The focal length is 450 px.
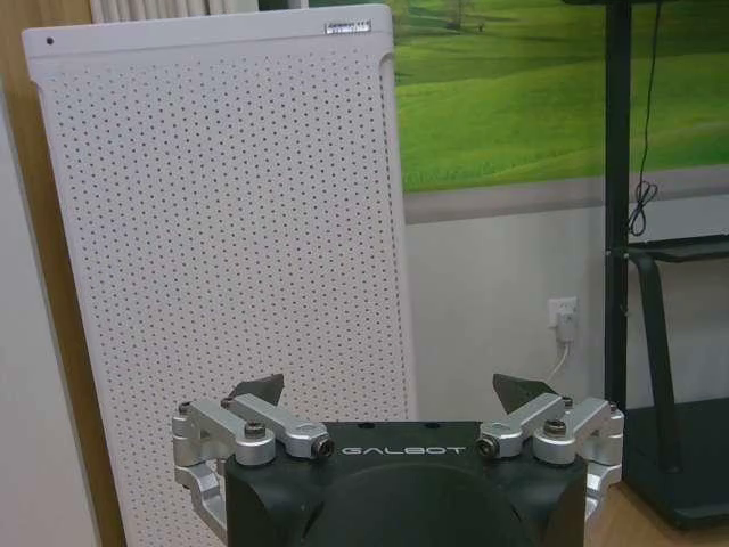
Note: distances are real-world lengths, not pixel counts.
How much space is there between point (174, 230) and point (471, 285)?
2.805 feet

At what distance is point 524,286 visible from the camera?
1312 mm

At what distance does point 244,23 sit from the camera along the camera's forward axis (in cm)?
67.2

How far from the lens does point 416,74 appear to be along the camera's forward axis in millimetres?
1201

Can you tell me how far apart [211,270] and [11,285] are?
0.359 metres

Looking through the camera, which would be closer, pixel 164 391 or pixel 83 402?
pixel 164 391

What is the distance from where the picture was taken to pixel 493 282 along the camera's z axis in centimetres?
130.7

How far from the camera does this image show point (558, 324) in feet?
4.325

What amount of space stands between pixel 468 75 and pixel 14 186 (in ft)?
3.475

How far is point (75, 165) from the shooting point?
27.38 inches

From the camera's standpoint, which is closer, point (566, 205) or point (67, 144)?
point (67, 144)

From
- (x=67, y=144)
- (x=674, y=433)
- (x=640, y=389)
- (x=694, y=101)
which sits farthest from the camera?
(x=640, y=389)

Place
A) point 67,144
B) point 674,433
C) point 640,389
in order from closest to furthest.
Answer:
1. point 67,144
2. point 674,433
3. point 640,389

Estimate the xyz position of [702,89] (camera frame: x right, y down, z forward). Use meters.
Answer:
(0.930, -0.529, 1.226)

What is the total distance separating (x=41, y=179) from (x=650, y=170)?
57.84 inches

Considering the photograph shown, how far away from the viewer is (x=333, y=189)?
722 mm

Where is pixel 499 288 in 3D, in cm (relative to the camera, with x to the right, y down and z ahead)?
(39.0, 2.5, 131.1)

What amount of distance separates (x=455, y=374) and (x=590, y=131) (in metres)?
0.794

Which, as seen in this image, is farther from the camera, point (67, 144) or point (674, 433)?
point (674, 433)

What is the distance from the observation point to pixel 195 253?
2.384 ft

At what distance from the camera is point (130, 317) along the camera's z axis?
738mm

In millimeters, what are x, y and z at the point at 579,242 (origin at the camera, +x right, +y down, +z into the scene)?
(619, -111, 1294)

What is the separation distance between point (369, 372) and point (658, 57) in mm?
1185
